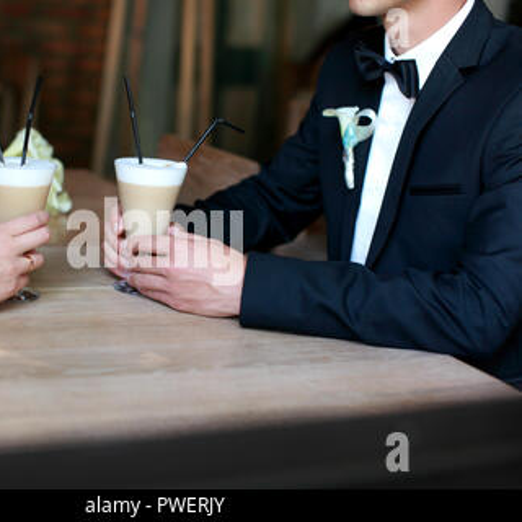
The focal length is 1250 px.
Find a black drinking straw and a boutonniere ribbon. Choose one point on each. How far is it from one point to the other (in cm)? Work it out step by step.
Black drinking straw: pixel (30, 118), depth ≈ 130.4 cm
Boutonniere ribbon: pixel (353, 134), depth ≈ 155.9 cm
Gap in the image plane ≈ 37.7 cm
Depth gap = 155.9 - 130.4 = 25.5 cm
Total distance = √(gap in the image plane² + depth gap²) = √(37.7² + 25.5²) = 45.5 cm
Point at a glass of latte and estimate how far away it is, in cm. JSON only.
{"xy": [17, 193], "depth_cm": 131.8}
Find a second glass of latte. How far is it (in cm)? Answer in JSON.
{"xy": [147, 198], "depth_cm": 139.0}
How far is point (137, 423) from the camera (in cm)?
110.1
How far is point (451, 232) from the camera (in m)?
1.455
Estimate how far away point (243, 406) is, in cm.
114.0
